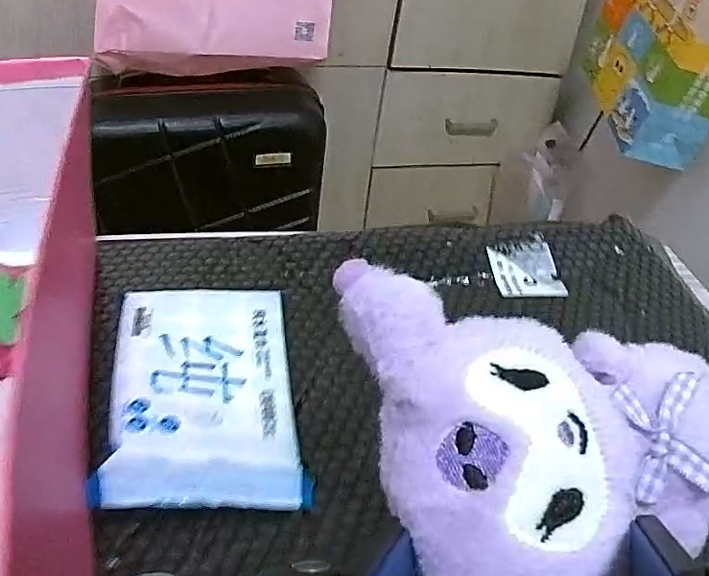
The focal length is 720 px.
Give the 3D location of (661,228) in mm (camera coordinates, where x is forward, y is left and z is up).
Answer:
(1014, -459, 97)

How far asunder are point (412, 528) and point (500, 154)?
1.236m

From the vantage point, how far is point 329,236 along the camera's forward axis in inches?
16.43

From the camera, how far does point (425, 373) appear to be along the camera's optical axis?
16.4 centimetres

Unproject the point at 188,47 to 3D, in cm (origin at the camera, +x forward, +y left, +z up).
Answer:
(88.4, 22.6, 31.1)

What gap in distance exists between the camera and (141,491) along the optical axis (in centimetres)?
25.1

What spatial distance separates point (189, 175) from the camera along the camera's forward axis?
914mm

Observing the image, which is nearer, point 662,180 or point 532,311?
point 532,311

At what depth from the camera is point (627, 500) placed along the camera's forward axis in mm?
149

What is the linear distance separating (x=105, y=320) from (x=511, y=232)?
0.243 metres

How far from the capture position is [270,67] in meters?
0.986

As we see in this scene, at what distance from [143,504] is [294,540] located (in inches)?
2.30

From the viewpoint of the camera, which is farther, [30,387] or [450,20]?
[450,20]

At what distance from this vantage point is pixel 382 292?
0.576 ft

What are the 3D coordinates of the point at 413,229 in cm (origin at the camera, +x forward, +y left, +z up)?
(42.5, -3.4, 3.5)

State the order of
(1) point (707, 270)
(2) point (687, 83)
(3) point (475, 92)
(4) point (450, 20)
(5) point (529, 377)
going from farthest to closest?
(3) point (475, 92), (4) point (450, 20), (1) point (707, 270), (2) point (687, 83), (5) point (529, 377)

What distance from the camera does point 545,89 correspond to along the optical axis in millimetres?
1261

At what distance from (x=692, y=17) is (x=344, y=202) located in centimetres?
67.9

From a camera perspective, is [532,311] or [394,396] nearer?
[394,396]

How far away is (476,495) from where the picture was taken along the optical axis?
148 millimetres

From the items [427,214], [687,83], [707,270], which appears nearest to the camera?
[687,83]

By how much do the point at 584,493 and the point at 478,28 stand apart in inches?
44.49

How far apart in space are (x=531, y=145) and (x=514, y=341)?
3.979ft
